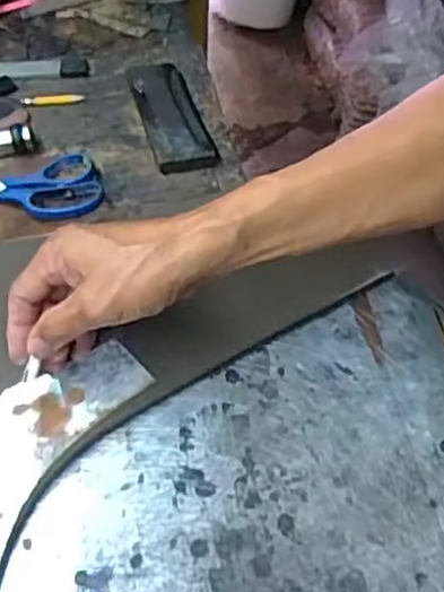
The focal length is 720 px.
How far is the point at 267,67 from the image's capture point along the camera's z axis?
2076 millimetres

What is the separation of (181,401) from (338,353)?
0.110 metres

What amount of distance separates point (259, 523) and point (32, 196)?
31.8cm

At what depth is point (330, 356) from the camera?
0.498 m

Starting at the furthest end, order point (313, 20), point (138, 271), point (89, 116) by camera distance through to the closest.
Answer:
point (313, 20) → point (89, 116) → point (138, 271)

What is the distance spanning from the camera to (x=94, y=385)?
0.482 m

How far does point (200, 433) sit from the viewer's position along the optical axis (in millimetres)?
473

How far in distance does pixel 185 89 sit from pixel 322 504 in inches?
16.70

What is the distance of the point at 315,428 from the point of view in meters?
0.472

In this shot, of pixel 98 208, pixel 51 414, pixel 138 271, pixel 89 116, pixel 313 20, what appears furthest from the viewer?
pixel 313 20

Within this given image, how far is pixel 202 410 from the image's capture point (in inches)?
18.88

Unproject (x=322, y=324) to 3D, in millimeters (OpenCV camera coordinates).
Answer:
(69, 18, 509)

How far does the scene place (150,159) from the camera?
638 millimetres

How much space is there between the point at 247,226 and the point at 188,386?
12.9 centimetres

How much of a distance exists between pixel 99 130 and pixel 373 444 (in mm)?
383

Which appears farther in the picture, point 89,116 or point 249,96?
point 249,96

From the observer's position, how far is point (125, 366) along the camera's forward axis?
1.600 feet

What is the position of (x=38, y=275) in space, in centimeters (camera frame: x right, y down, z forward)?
(-11.0, -1.3, 43.1)

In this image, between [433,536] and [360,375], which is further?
[360,375]

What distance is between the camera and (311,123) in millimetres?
1962

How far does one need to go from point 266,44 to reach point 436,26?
65.5 centimetres

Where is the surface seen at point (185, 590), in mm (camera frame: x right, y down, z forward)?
(-21, 158, 424)
